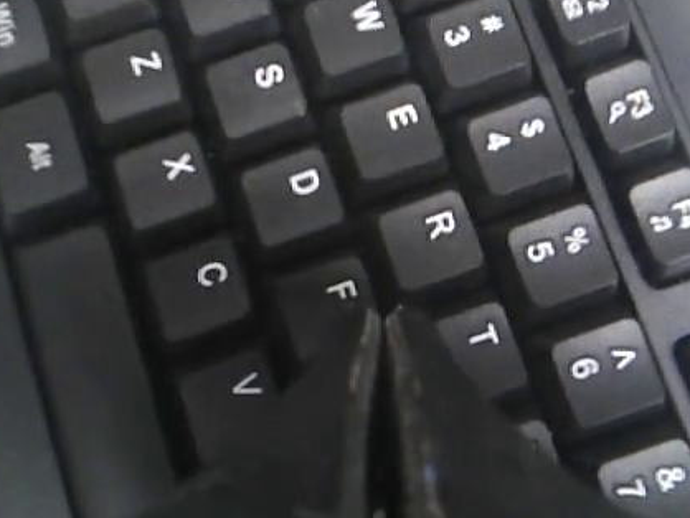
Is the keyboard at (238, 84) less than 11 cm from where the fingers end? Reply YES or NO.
YES
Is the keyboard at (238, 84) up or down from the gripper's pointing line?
up
